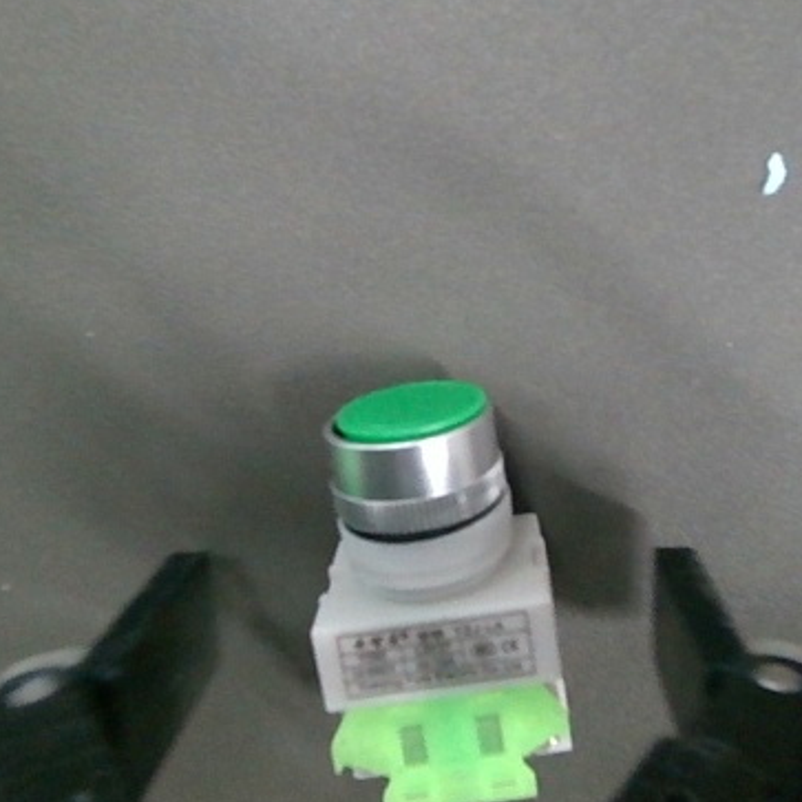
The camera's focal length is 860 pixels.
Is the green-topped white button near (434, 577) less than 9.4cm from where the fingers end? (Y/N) Y
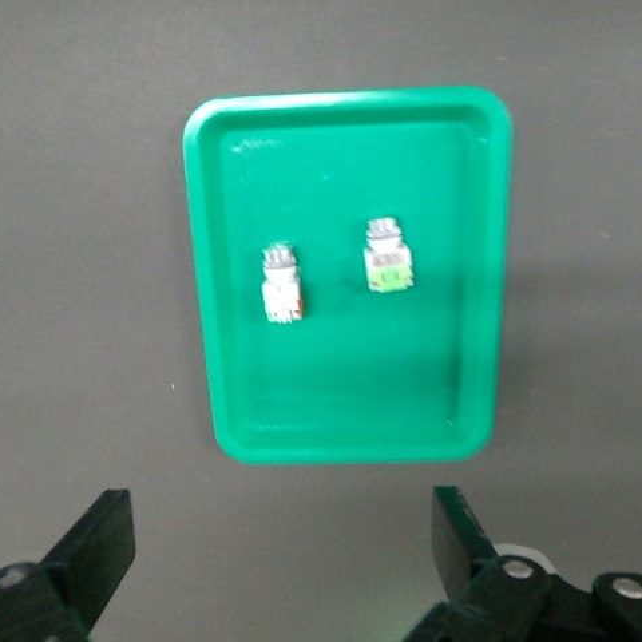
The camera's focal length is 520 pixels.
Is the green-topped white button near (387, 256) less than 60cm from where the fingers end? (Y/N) Y
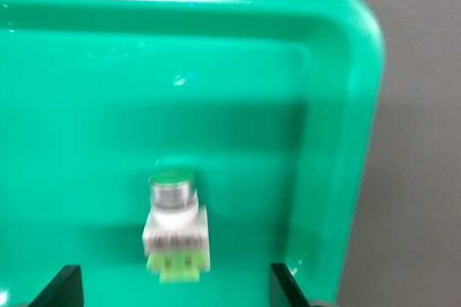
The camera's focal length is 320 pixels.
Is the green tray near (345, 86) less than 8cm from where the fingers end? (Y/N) N
